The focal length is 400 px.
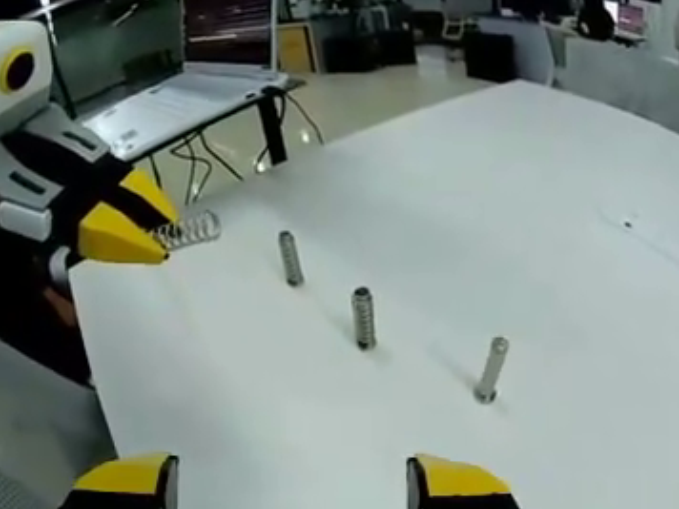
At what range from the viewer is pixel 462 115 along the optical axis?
776 millimetres

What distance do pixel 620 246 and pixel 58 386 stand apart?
600 millimetres

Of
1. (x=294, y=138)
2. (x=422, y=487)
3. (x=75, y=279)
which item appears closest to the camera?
(x=422, y=487)

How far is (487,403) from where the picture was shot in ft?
0.879

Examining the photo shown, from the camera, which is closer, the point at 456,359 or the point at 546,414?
the point at 546,414

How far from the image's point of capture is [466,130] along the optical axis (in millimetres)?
702

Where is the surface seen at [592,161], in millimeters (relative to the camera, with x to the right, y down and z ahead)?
(432, -164, 577)

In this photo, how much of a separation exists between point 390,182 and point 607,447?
16.86 inches

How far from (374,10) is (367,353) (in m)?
5.607

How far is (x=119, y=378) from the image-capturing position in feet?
1.038

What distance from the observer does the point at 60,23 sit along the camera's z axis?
13.388ft

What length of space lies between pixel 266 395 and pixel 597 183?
1.778 feet

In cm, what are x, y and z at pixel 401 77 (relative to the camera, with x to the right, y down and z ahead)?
(76.6, -205.9, 436.2)

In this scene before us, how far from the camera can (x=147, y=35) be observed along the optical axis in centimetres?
480.8

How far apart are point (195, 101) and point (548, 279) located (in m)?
0.500

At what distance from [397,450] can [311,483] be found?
0.201 ft

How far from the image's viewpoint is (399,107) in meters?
3.357

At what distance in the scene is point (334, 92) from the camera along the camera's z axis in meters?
4.074

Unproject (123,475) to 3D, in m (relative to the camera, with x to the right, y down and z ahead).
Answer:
(-0.052, 0.054, 0.077)

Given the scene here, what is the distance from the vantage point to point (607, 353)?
0.284m

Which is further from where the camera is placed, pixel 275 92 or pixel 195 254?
pixel 275 92

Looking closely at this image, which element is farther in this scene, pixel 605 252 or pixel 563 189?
pixel 563 189

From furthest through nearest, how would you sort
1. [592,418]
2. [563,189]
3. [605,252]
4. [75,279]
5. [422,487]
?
1. [563,189]
2. [75,279]
3. [605,252]
4. [592,418]
5. [422,487]
